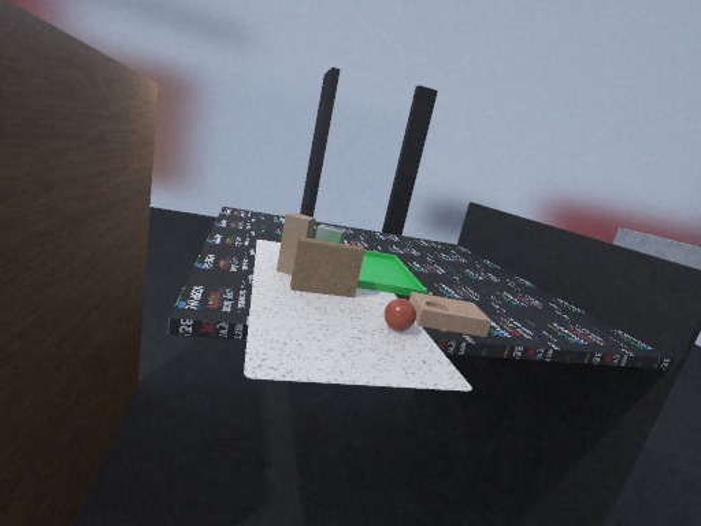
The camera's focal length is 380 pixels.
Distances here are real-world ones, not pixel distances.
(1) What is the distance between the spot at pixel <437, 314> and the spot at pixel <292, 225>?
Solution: Approximately 35.3 centimetres
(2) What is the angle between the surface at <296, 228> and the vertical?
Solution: Approximately 0 degrees
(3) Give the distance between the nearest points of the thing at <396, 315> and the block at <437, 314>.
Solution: Approximately 3.0 centimetres
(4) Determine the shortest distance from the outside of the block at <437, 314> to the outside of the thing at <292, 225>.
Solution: Approximately 24.4 centimetres
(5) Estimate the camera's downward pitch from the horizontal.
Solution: Approximately 15 degrees
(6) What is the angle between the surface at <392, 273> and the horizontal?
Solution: Approximately 1 degree
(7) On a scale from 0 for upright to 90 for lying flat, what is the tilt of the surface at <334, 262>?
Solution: Approximately 0 degrees
